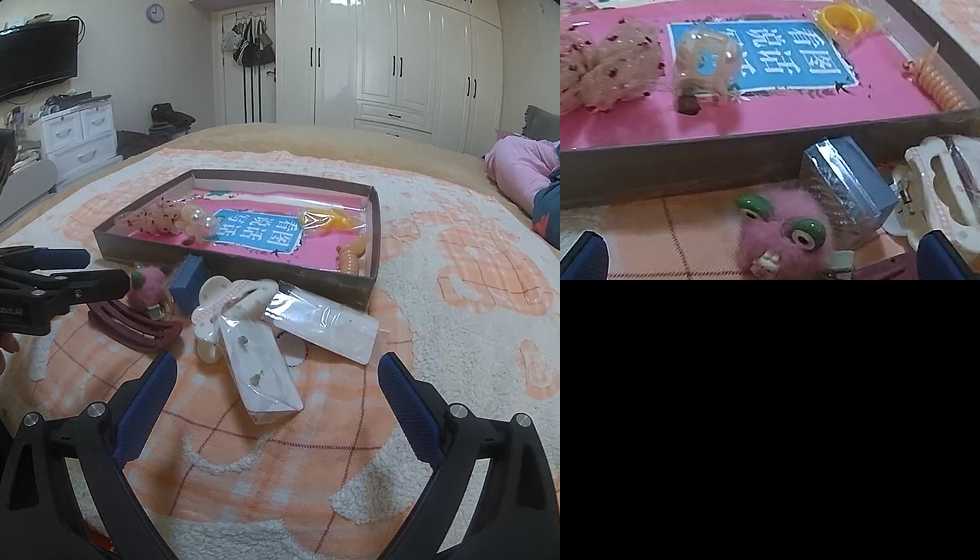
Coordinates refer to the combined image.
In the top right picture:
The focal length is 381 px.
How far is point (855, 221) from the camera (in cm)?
14.9
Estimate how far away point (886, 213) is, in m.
0.15
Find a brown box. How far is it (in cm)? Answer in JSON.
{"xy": [637, 165], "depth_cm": 14.8}
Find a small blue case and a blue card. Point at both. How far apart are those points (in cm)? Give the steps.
Small blue case: at (844, 180), depth ≈ 15.7 cm
Blue card: at (766, 54), depth ≈ 25.7 cm
Offset across the image ≈ 8.0 cm
Depth offset = 25.7 − 15.7 = 10.0 cm
Total distance = √(offset across the image² + depth offset²) = √(8.0² + 10.0²) = 12.8 cm
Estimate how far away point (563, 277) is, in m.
0.08
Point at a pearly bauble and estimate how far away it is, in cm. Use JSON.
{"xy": [706, 63], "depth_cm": 20.3}
